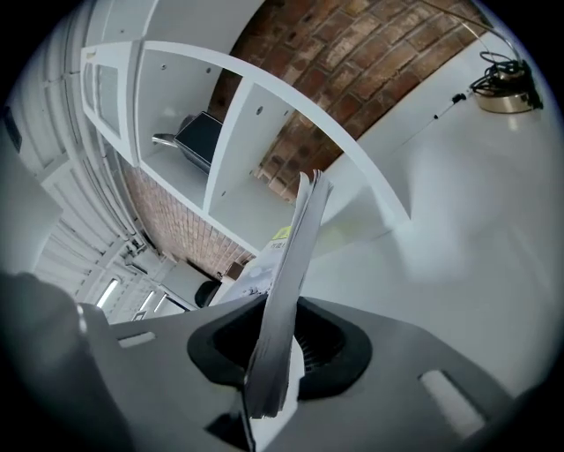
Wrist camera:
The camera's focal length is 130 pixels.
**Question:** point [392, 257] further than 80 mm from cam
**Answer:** Yes

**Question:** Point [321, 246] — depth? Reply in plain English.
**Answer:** Close to 250 mm.

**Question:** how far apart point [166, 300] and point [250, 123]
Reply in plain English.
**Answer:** Looks like 5866 mm.

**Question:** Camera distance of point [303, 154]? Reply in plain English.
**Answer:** Close to 403 mm.

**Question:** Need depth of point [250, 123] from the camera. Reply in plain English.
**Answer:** 157 mm or so.

